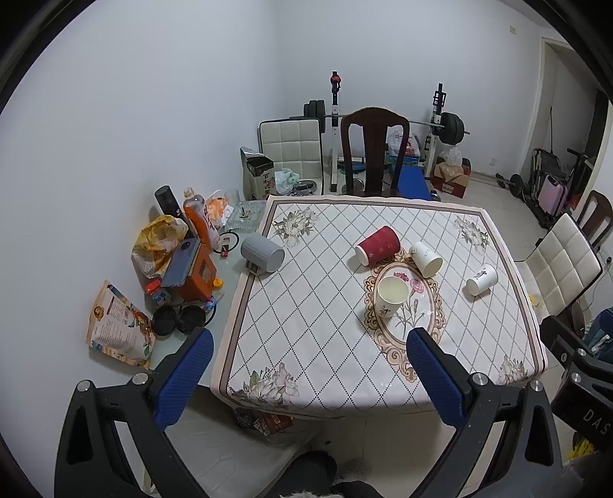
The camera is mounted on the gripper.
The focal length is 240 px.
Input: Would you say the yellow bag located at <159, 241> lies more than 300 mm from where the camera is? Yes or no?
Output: yes
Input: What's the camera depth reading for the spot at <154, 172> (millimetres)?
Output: Somewhere near 556 mm.
